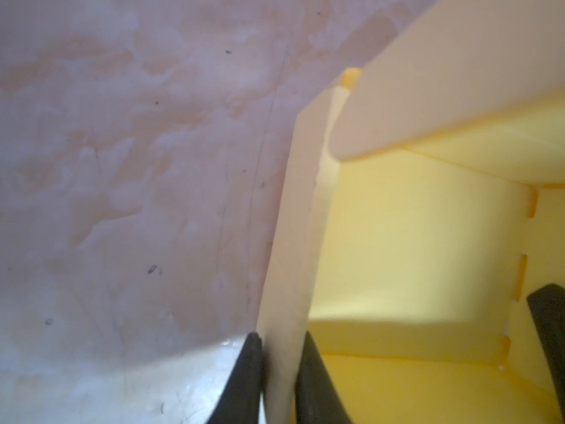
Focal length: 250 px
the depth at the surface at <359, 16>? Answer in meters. The camera is 0.122 m from the surface at <359, 16>.
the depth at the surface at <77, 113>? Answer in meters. The camera is 0.096 m from the surface at <77, 113>.
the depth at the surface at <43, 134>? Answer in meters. The camera is 0.093 m from the surface at <43, 134>.
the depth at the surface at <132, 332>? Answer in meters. The camera is 0.104 m from the surface at <132, 332>.
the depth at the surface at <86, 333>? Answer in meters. The camera is 0.100 m from the surface at <86, 333>.
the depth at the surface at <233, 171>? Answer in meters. The camera is 0.111 m from the surface at <233, 171>.
